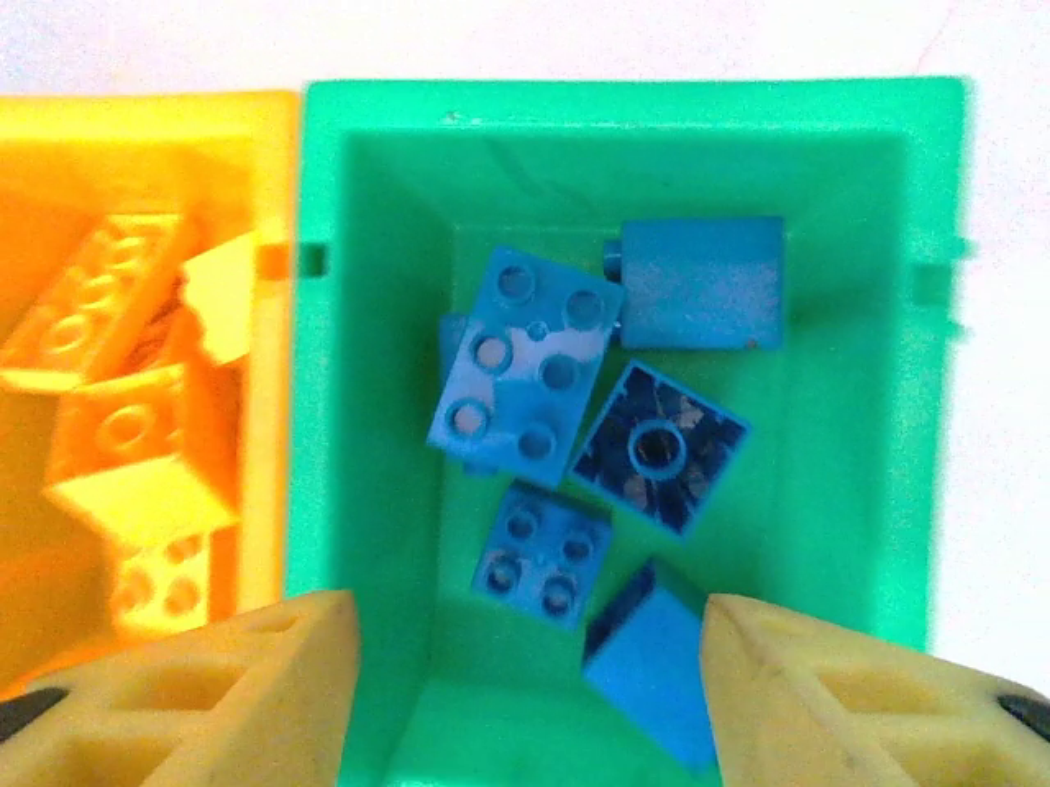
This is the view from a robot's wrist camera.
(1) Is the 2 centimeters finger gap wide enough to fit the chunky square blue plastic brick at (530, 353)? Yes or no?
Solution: No
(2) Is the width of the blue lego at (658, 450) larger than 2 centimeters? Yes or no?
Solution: Yes
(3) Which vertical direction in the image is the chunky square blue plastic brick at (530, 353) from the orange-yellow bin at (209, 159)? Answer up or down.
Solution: Down
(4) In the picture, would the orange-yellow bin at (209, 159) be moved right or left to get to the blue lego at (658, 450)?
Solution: Right
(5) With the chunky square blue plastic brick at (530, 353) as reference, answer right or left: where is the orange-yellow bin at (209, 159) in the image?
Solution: Left
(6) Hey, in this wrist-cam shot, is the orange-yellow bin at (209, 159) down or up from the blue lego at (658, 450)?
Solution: Up
